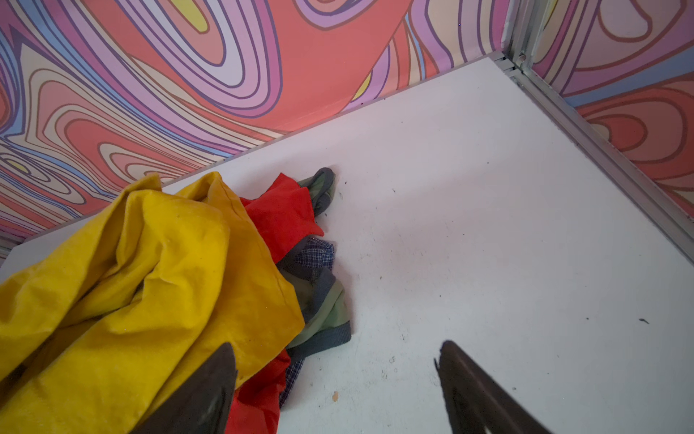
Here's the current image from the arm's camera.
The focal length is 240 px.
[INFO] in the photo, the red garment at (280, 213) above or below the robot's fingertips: Above.
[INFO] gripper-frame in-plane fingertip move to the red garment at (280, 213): Left: 6.0 centimeters, down: 3.9 centimeters.
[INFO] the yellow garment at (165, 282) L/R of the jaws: Left.
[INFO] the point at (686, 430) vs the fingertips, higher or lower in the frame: Lower.
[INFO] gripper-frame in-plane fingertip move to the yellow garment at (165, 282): Left: 12.3 centimeters, down: 3.5 centimeters.
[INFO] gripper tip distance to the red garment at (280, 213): 21.2 centimeters.
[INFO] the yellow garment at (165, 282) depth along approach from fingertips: 8.1 centimeters.
